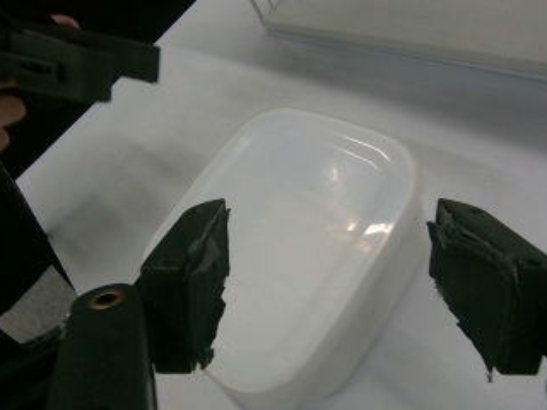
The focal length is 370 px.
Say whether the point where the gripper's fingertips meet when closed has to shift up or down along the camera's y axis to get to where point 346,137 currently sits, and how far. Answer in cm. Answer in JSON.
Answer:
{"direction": "up", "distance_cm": 3.8}

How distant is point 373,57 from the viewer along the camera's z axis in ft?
0.934

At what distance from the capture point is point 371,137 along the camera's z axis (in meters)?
0.161

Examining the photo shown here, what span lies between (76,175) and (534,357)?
16.68 inches

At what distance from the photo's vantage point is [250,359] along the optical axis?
0.463ft

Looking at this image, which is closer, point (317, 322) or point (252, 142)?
point (317, 322)

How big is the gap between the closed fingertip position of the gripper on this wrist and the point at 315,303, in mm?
41

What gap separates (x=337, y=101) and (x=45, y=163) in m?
0.355

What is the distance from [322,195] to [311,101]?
0.153 m

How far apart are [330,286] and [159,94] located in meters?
0.333

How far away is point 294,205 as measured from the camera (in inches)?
6.54

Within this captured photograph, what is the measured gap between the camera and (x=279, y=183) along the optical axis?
0.177m

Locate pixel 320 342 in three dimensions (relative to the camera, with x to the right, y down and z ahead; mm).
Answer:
(17, 49, 132)

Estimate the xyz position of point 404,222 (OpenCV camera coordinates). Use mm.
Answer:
(51, 7, 141)

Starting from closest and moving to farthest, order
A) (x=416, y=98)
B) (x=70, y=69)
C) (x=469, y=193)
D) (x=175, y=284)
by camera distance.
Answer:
(x=175, y=284), (x=70, y=69), (x=469, y=193), (x=416, y=98)

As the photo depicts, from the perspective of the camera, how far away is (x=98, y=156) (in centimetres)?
39.8

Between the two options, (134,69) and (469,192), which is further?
(134,69)

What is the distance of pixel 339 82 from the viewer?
0.288 metres

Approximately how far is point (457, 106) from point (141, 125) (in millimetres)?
299

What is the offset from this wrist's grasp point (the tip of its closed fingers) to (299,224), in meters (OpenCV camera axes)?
(-0.005, 0.002, 0.048)

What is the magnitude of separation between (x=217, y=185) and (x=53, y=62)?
89 mm

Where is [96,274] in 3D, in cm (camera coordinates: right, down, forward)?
(-14.2, 5.6, 30.9)

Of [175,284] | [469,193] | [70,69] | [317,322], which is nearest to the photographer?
[175,284]

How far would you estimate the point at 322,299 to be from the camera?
138 mm

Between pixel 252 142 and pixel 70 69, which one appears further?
pixel 252 142

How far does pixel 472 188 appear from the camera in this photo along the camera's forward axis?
20.0 centimetres

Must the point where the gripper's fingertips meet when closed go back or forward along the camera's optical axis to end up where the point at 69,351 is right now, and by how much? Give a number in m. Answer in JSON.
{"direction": "back", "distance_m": 0.054}
